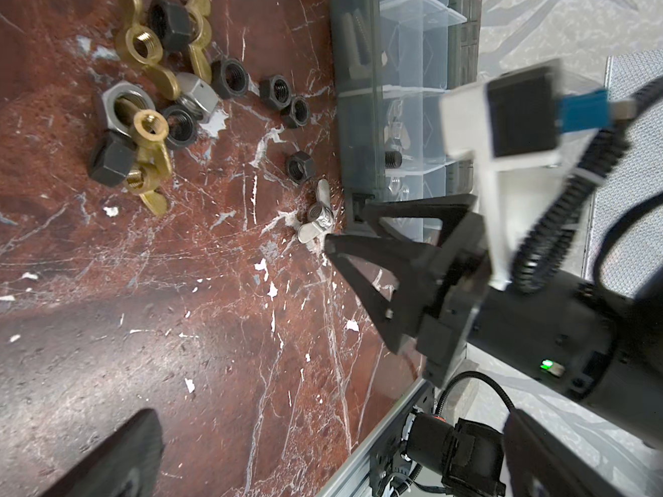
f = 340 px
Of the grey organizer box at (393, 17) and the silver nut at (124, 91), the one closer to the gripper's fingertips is the silver nut.
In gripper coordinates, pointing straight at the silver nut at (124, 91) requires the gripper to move up.
